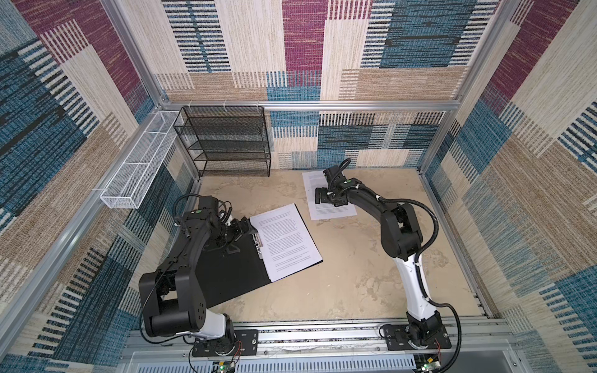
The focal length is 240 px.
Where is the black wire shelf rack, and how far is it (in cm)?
(221, 141), 112.3 cm
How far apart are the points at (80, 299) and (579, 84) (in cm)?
133.1
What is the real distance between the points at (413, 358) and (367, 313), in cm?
17.2
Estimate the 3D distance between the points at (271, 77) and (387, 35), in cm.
42.5
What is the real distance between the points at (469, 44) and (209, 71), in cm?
92.4
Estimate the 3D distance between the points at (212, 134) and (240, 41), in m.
0.435
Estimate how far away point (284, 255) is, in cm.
93.6
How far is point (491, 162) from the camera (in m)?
0.818
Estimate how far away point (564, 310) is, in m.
0.604
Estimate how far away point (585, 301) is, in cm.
55.7
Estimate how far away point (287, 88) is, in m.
0.929
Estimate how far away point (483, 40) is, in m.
0.806
